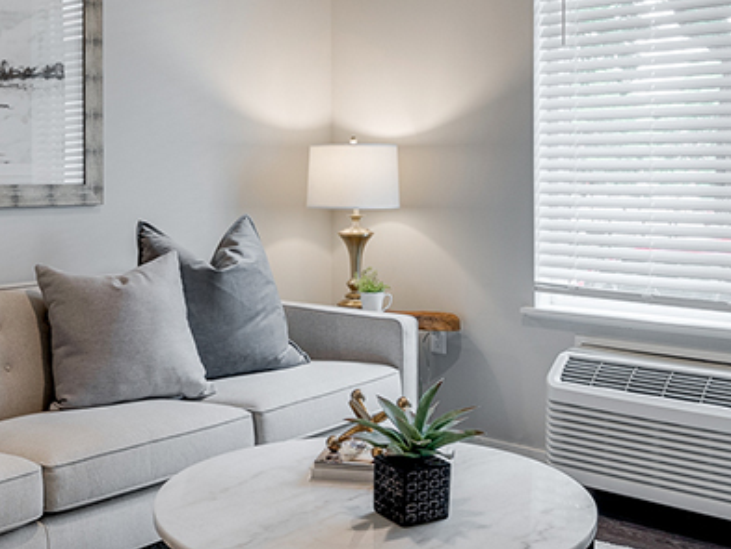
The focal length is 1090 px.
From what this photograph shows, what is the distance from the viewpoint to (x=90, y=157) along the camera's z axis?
3.60m

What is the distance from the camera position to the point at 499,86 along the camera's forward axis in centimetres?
406

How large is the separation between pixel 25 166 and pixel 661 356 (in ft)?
7.01

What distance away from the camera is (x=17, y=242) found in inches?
135

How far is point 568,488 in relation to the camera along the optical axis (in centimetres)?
223

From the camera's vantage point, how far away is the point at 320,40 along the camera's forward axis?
178 inches

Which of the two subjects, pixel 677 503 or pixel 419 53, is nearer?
pixel 677 503

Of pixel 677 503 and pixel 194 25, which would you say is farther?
pixel 194 25

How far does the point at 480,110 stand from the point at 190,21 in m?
1.11

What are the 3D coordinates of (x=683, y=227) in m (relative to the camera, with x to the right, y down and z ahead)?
(1.04, -0.15, 3.63)

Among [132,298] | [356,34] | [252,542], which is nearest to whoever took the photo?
[252,542]

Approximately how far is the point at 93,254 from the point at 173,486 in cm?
162

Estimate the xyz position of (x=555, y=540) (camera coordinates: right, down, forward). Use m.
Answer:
(0.33, 0.47, 1.92)

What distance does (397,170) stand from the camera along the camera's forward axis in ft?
14.0

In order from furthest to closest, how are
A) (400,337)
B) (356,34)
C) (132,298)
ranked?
(356,34) → (400,337) → (132,298)

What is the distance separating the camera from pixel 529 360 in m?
4.04

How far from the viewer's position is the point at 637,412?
136 inches

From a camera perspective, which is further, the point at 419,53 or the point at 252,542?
the point at 419,53

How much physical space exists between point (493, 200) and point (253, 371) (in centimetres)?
120

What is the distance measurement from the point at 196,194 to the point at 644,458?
183 cm

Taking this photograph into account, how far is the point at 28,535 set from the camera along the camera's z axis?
244 centimetres

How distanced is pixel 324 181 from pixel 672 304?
1.33 metres

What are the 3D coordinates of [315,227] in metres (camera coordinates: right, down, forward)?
(-0.21, -0.19, 4.55)
